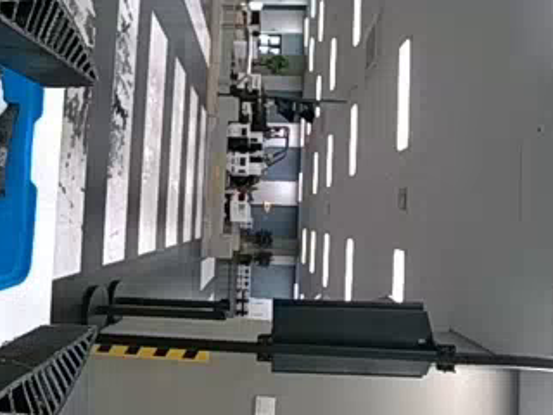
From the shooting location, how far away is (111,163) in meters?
2.52

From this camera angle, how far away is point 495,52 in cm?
272.7

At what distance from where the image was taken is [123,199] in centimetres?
275.8

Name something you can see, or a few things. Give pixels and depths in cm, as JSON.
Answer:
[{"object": "dark board", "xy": [349, 319], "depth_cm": 171.7}]

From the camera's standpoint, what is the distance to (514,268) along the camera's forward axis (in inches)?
96.16

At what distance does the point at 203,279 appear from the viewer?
6.51 m

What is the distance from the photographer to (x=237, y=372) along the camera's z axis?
231.2 cm

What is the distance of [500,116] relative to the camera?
264.2 cm

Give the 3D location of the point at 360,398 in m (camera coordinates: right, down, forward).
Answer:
(0.503, 1.162, 2.324)

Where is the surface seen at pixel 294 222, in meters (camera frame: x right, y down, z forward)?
(0.540, 0.461, 11.883)

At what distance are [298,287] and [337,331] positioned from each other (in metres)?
10.23

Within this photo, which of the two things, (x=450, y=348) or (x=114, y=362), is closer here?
(x=450, y=348)

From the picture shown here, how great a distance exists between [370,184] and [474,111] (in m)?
2.53

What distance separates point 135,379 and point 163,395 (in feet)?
0.66

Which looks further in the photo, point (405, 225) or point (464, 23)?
point (405, 225)

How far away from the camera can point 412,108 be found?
4107 millimetres

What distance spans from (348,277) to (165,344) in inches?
203.14

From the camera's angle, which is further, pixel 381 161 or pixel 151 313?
pixel 381 161
